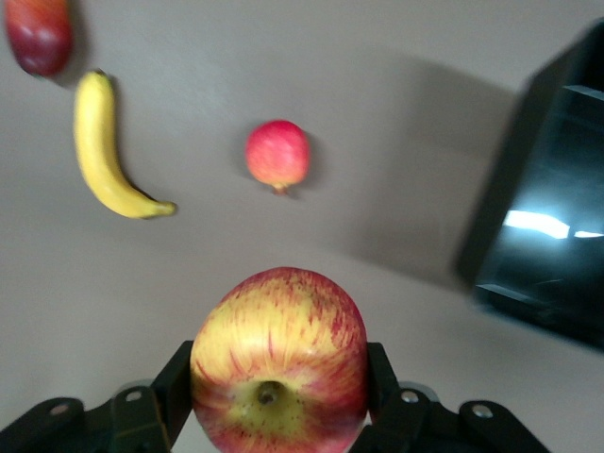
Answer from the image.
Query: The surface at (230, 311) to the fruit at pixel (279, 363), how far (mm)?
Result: Approximately 25 mm.
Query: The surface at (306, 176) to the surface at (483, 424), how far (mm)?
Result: Approximately 403 mm.
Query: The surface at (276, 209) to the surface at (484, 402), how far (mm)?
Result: Approximately 402 mm.
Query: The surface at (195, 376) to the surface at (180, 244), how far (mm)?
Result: Approximately 400 mm.
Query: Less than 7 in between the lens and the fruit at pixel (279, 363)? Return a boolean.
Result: True
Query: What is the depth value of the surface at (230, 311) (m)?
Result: 0.129 m or so.
